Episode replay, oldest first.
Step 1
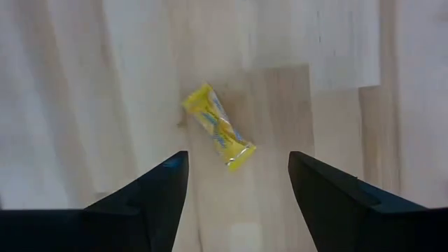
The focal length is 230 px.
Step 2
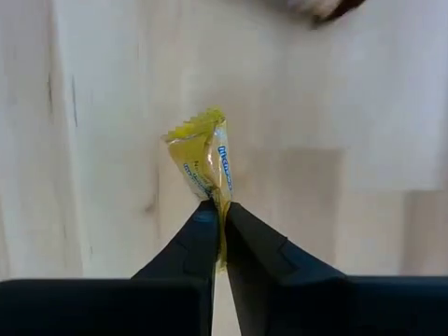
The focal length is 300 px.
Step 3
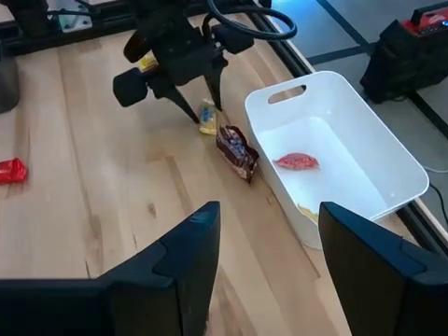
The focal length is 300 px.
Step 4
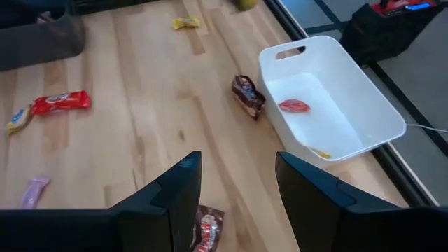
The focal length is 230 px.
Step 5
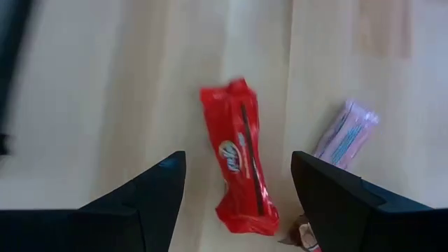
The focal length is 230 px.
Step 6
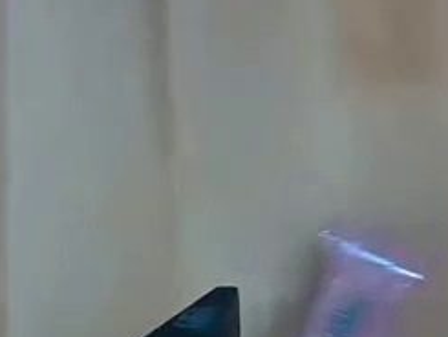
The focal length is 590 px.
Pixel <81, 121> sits six inches from the camera.
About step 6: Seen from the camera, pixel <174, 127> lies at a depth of six inches.
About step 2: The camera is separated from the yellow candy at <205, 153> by four inches.
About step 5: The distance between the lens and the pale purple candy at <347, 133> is five inches.
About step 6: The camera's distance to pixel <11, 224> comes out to six inches.
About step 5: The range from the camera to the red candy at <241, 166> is five inches.
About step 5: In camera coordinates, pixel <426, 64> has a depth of six inches.
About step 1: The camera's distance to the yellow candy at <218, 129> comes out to six inches.
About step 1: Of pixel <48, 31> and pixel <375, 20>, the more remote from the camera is pixel <48, 31>.
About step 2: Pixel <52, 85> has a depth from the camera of six inches.
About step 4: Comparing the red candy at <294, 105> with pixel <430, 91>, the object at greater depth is pixel <430, 91>.
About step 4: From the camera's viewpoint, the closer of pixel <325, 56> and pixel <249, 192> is pixel <249, 192>.
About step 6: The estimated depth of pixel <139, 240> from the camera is six inches.
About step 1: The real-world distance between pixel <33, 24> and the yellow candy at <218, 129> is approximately six inches.
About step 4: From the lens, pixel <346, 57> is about fourteen inches away.
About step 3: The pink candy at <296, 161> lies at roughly fifteen inches from the camera.
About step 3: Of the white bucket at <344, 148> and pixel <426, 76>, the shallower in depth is the white bucket at <344, 148>.
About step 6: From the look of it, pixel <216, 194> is six inches from the camera.
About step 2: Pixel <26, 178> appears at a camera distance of six inches.
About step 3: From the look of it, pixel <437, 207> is forty-nine inches from the camera.
